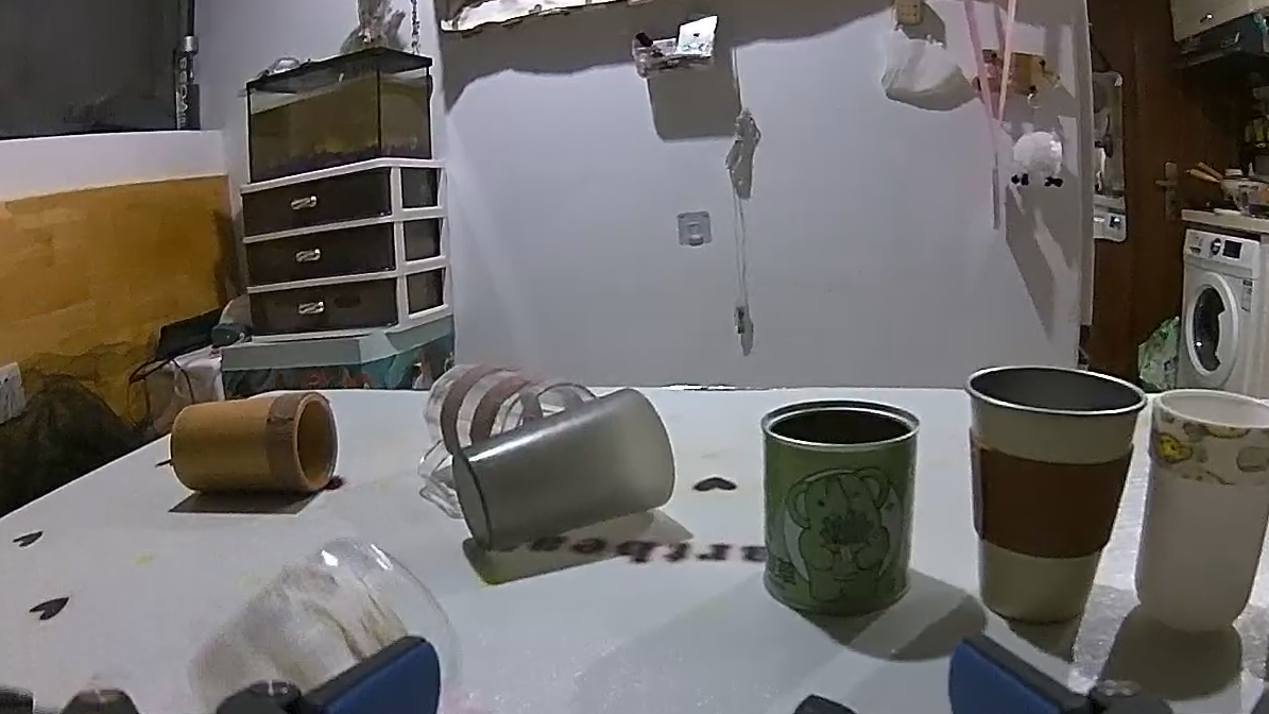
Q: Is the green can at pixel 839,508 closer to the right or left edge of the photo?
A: Right
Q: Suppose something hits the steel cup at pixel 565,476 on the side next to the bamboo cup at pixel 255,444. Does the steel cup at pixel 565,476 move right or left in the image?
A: Right
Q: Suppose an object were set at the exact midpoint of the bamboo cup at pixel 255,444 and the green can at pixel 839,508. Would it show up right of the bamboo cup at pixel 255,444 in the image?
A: Yes
